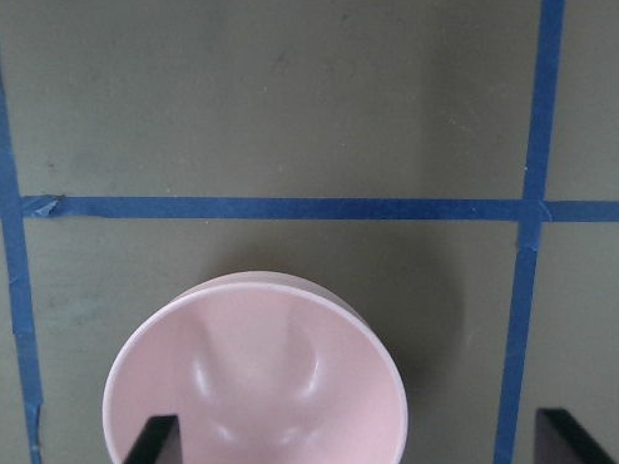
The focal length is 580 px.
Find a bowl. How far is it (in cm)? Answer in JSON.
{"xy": [281, 386], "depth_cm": 27.7}
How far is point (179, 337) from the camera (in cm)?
26.0
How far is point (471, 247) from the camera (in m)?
0.264
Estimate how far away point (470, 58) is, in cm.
24.1
